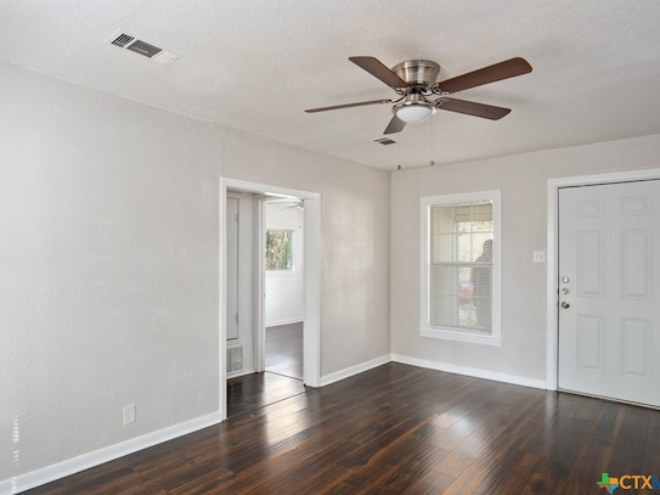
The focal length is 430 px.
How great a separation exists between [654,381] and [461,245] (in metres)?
2.24

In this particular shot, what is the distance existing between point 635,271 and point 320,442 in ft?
11.0

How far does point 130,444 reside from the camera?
302 centimetres

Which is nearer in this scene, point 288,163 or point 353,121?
point 353,121

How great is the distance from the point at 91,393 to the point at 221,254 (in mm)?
1401

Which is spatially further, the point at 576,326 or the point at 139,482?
the point at 576,326

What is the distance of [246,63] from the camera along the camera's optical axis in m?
2.52

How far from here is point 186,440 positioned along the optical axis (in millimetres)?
3238

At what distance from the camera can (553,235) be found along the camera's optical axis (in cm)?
462

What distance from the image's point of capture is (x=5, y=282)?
96.5 inches

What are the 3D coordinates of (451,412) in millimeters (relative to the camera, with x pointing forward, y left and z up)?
(3918, -1088, -1487)

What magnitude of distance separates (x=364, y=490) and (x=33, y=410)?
2.07 metres

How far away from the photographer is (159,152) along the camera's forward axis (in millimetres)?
3233

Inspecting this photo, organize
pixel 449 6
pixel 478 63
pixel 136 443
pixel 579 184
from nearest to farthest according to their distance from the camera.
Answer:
1. pixel 449 6
2. pixel 478 63
3. pixel 136 443
4. pixel 579 184

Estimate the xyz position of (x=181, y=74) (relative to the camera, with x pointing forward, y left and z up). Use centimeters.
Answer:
(265, 93, 108)

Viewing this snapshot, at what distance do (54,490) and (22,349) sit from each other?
2.84ft

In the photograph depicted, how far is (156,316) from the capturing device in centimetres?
319

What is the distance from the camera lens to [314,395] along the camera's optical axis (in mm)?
4368

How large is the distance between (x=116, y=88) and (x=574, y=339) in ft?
15.5

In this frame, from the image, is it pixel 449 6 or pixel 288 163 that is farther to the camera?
pixel 288 163

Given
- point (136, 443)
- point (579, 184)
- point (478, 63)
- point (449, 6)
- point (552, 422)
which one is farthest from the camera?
point (579, 184)

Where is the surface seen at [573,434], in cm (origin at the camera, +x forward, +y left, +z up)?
(349, -192, -148)

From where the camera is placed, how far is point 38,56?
239cm
